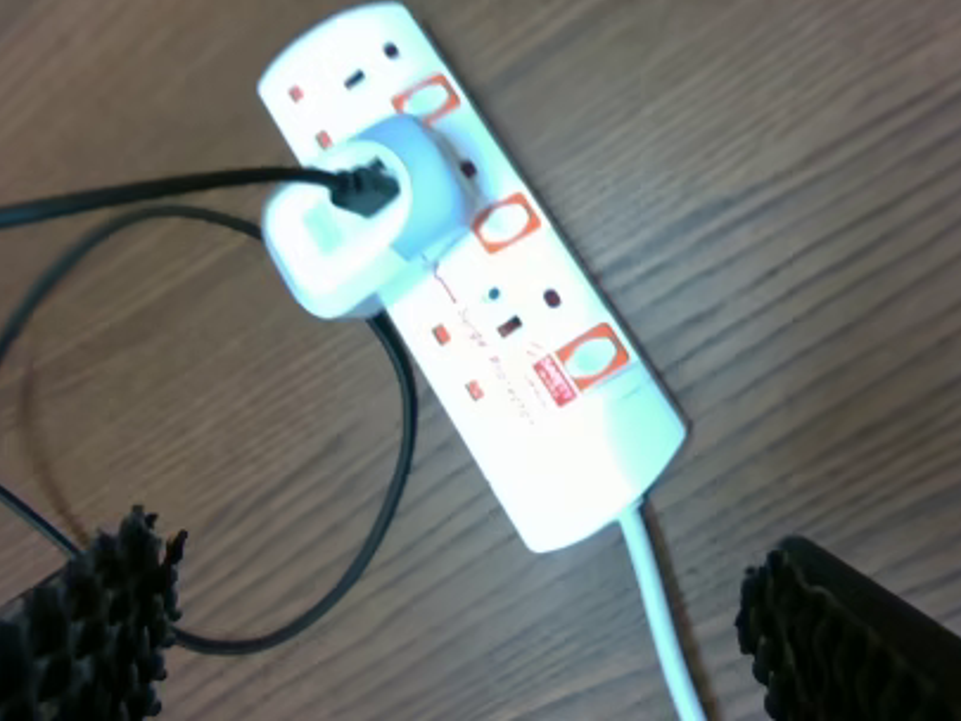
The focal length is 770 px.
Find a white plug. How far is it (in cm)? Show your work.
Position in the image: (349, 257)
Edges: (285, 284), (449, 156)
Size in pixels = √((449 − 285)² + (284 − 156)²) = 208 px
Actual size ≈ 7.0 cm
Distance from the camera = focal length × actual size / size in pixels = 770 × 7.0 / 208 = 25.9 cm
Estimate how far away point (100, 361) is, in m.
0.346
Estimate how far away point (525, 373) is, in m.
0.264
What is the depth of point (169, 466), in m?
0.332
